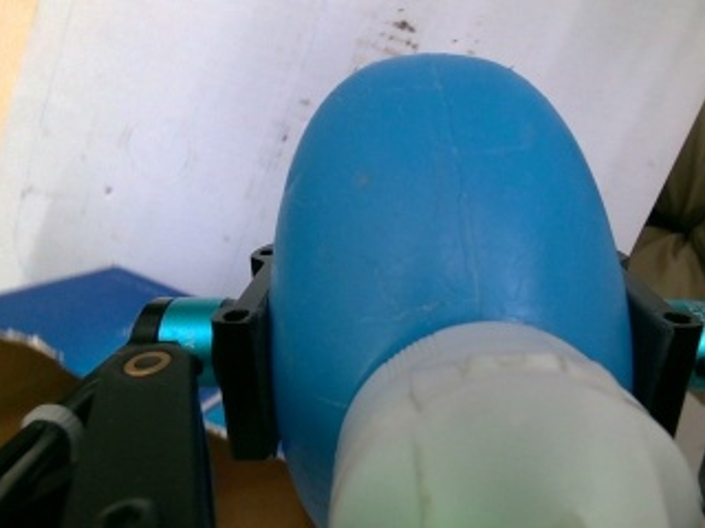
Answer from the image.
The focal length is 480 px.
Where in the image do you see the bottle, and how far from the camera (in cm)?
(443, 221), 7.8 cm
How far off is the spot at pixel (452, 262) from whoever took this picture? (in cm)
About 7.6 cm from the camera.
